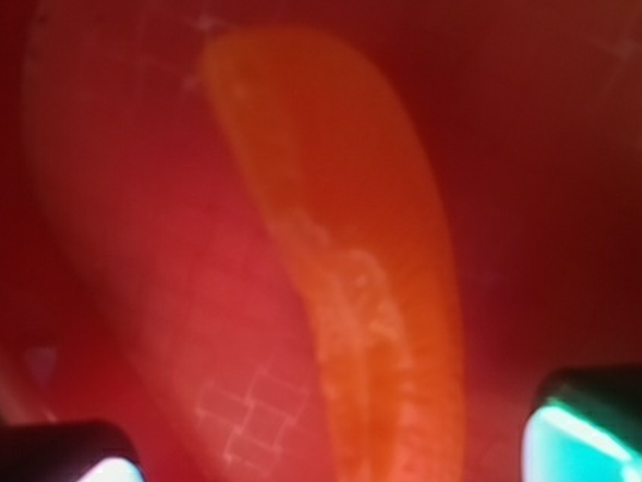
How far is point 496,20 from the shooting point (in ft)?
0.231

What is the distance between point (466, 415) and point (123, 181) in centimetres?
7.0

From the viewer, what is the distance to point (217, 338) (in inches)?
3.49

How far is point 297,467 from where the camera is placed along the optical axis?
0.093 m

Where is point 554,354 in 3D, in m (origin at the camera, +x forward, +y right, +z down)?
(0.081, 0.038, 0.019)

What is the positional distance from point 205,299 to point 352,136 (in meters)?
0.038

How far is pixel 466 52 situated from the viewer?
72 mm

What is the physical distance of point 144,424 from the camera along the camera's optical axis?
0.301ft

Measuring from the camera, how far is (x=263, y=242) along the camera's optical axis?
8.3 cm

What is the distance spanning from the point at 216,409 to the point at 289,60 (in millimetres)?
62

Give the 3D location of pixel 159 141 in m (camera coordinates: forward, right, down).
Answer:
(0.081, -0.026, -0.016)

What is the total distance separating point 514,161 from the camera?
0.246ft

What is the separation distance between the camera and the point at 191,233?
8.5 centimetres

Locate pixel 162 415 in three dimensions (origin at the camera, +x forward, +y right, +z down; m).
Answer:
(0.094, -0.030, 0.033)

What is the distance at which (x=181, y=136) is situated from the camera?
8.1cm

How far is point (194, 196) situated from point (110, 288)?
0.077 ft

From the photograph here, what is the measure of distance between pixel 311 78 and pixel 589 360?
0.063 meters

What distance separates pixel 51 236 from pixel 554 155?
83mm
